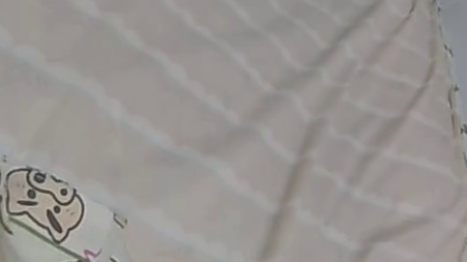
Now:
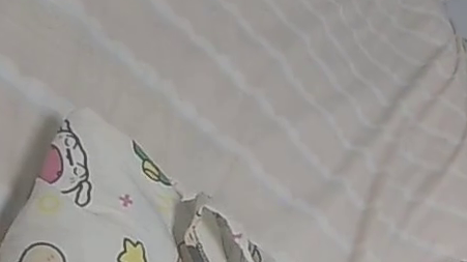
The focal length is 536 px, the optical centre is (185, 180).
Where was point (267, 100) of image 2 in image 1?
[132, 29]
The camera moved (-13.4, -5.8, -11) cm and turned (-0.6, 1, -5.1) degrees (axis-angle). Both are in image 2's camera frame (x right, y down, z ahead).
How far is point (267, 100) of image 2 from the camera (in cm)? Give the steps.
Match in image 1: (132, 29)
Lens distortion: small
Without the rotation = (132, 29) rotated by (0.6, -1, 5.1) degrees = (136, 18)
Parallax in x = 136 - 267 = -131 px
Pixels from centre = 136 - 185 = -49 px
Depth = (focal length * move right - pixels from centre * move ahead) / parallax = (536 * (-13.4) - (-49) * (-11)) / (-131) = (-7182.4 - 539) / (-131) = -7721.4 / (-131) = 58.9 cm
